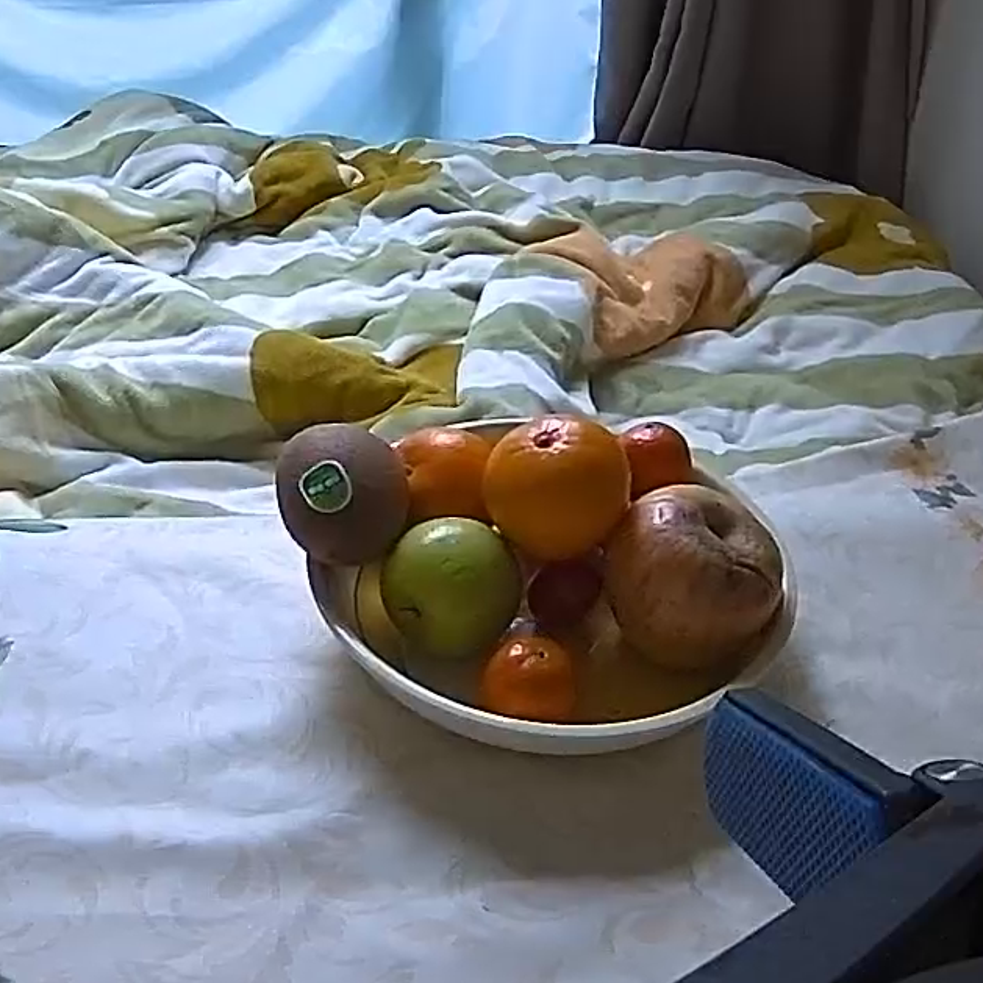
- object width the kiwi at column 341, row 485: 49 mm
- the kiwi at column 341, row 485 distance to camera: 430 mm
